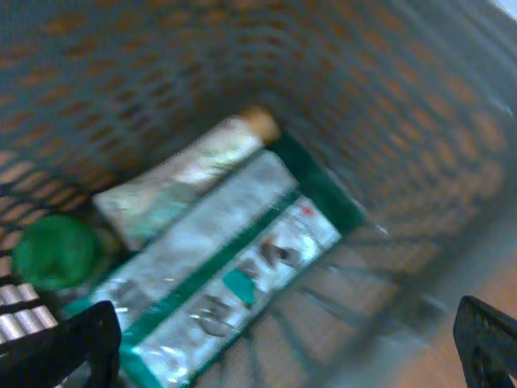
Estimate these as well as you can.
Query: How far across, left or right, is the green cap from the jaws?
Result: left: 8.3 in
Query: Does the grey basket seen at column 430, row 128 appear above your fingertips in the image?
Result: yep
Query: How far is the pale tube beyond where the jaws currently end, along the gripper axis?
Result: 11.2 in
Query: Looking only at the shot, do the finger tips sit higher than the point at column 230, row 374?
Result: yep
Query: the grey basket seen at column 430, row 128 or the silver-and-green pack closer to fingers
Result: the grey basket
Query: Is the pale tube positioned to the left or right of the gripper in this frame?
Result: left
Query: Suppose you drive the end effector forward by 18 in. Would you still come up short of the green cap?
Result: nope
